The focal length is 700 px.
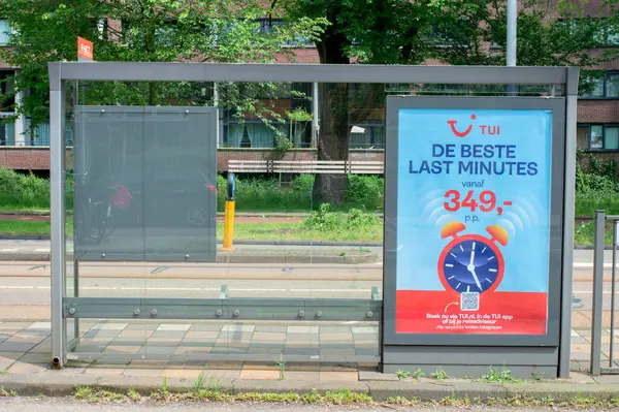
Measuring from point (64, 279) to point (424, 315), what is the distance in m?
3.07

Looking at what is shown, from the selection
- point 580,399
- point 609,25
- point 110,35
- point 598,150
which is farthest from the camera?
point 598,150

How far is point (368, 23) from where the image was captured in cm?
2059

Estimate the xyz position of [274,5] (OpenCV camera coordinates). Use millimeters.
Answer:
(-1239, -7177, 25031)

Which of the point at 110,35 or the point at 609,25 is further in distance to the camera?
the point at 609,25

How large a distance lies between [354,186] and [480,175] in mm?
1062

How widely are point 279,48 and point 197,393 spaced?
15.2m

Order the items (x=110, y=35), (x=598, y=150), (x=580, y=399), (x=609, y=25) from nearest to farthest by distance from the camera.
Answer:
(x=580, y=399) → (x=110, y=35) → (x=609, y=25) → (x=598, y=150)

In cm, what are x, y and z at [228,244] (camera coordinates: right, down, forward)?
(-71, 34, 614)

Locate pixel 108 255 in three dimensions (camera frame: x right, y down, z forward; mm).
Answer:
(-1744, 430, 6066)

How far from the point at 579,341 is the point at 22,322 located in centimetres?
610

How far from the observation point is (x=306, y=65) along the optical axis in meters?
5.64

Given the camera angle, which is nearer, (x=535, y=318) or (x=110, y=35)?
(x=535, y=318)

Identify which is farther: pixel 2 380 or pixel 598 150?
pixel 598 150

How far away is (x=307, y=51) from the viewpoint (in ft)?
120

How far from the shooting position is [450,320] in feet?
19.1

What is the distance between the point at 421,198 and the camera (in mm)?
5820

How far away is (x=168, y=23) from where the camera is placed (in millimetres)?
19266

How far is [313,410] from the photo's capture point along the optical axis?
17.1 ft

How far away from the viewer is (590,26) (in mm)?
25609

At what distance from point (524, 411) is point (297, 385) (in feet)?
5.70

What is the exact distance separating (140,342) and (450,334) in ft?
8.99

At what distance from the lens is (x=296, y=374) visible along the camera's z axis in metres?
5.94
